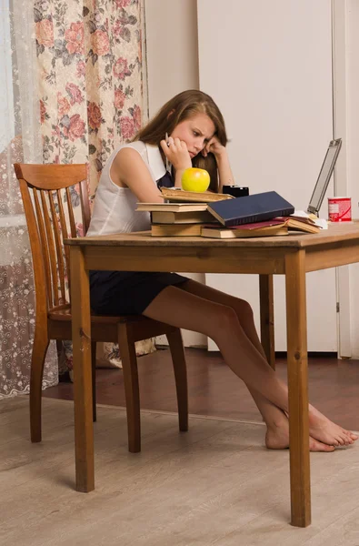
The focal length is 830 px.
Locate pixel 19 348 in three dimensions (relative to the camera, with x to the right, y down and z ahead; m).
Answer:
(-0.64, 0.31, 3.36)

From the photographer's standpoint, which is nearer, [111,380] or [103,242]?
[103,242]

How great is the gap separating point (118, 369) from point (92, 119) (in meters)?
1.16

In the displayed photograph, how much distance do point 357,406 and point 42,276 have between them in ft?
3.97

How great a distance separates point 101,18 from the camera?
3811 mm

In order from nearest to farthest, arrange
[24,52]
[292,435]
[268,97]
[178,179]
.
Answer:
[292,435]
[178,179]
[24,52]
[268,97]

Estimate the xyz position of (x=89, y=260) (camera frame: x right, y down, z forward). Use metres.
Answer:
(-0.23, -0.03, 2.12)

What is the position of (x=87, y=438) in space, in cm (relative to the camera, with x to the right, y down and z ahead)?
(-23, 42, 213)

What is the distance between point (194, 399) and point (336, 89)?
63.6 inches

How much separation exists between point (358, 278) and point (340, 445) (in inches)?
62.8

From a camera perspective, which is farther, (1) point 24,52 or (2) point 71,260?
(1) point 24,52

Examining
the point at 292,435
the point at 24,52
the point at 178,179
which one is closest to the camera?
the point at 292,435

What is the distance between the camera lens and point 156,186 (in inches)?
99.0

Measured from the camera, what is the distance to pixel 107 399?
3229 millimetres

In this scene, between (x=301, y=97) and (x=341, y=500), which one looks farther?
(x=301, y=97)

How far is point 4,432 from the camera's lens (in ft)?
9.07

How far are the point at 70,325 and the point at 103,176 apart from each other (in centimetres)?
47

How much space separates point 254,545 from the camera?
1.75 metres

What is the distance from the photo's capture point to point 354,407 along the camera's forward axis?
2945 mm

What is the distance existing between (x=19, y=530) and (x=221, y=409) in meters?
1.22

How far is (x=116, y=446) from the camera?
2.55m

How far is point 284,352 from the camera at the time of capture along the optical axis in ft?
13.1

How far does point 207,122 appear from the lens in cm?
263
